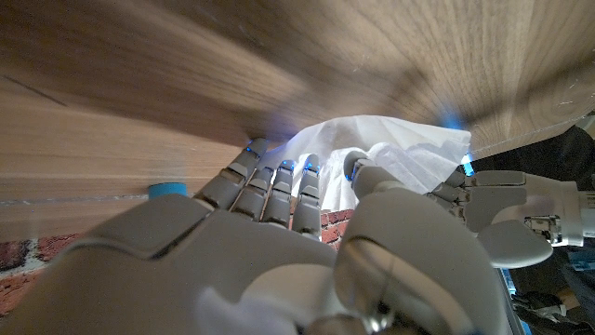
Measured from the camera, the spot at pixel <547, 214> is 234 mm away.
